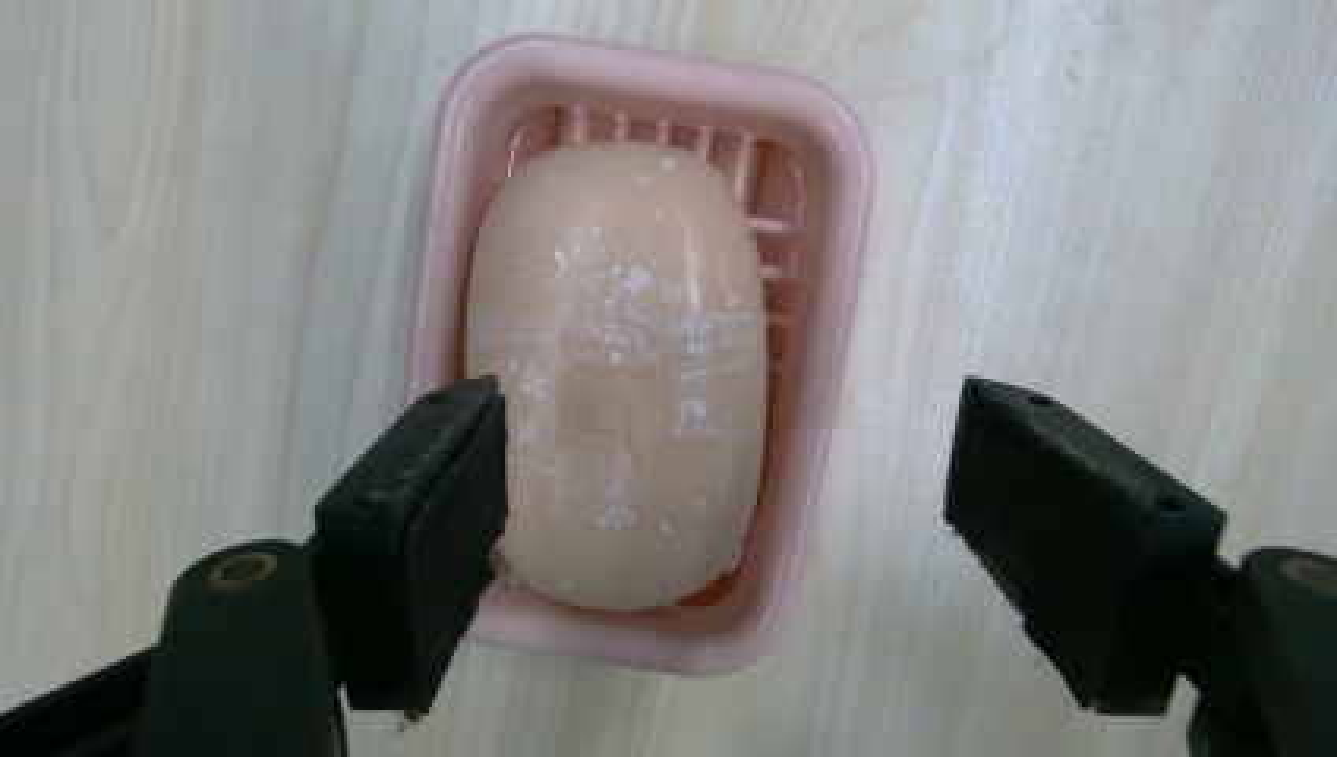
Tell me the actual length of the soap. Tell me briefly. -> Measured end to end, the soap is approximately 8.6 cm.
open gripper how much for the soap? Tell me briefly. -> Width-wise, the soap comes in at 5.5 cm.
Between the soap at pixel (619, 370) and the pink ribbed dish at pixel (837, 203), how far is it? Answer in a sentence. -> The segment joining the pink ribbed dish and the soap has a length of 5.1 cm.
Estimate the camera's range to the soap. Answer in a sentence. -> The distance from the camera to the soap is 11.9 cm.
